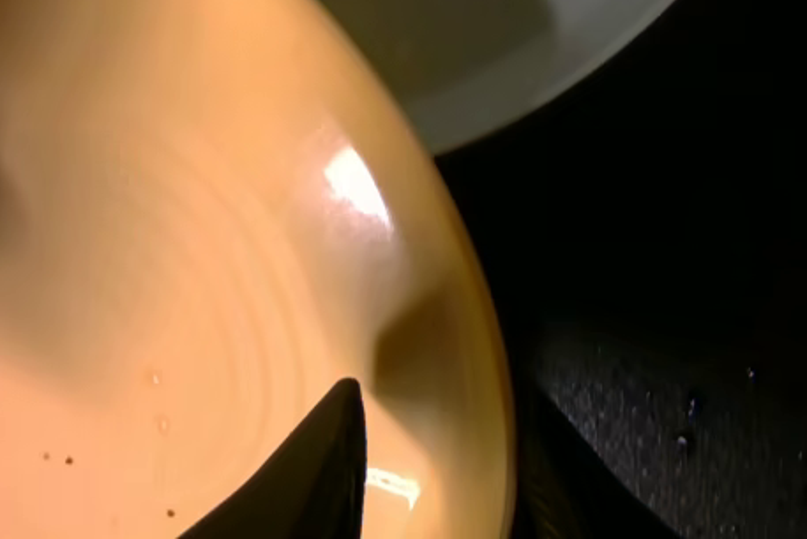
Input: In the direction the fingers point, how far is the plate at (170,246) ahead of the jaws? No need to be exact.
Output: Approximately 3 cm.
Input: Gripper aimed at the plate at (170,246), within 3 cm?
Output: no
